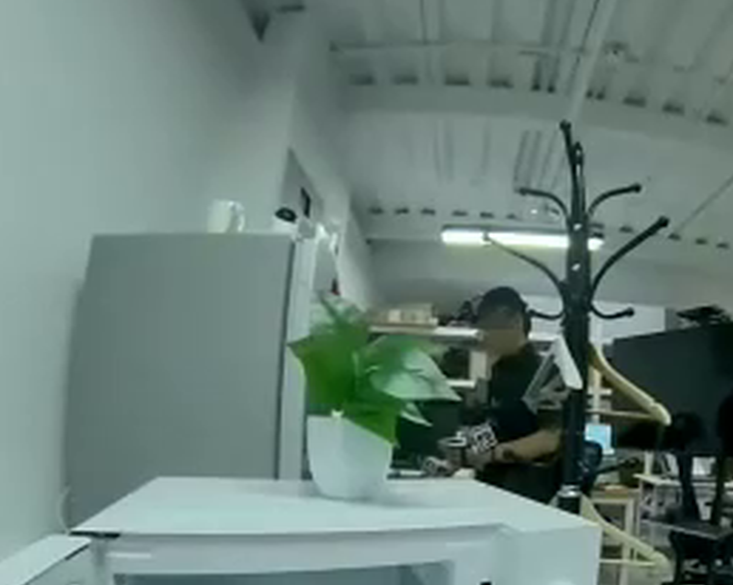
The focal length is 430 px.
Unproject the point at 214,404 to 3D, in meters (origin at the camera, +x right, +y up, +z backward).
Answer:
(-0.311, -0.209, -0.860)

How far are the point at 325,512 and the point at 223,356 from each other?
0.596m

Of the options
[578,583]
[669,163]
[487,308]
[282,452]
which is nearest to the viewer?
[578,583]

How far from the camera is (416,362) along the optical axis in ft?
1.269

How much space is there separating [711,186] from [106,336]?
3272mm

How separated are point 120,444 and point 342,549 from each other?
29.87 inches

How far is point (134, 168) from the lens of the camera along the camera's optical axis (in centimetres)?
121.9

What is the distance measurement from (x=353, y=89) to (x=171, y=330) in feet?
6.205

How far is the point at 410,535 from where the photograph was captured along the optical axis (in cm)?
30.2

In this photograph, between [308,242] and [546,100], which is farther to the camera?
[546,100]

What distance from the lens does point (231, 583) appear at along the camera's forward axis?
0.464 meters

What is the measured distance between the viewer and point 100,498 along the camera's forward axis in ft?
2.703

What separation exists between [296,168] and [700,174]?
2422 mm

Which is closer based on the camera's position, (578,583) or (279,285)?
(578,583)

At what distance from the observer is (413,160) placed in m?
3.009

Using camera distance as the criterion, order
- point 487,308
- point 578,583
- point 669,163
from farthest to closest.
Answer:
point 669,163 → point 487,308 → point 578,583

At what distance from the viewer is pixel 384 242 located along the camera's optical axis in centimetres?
393.0

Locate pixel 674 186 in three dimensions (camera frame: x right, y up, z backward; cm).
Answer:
(199.1, 87.0, -254.5)

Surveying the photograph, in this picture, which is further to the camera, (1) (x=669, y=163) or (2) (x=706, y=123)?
(1) (x=669, y=163)

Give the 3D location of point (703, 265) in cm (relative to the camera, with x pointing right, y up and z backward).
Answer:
(282.2, 43.7, -310.0)

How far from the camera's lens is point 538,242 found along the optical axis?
9.147 feet

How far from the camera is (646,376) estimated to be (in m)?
2.194

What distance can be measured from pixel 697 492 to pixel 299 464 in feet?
7.819
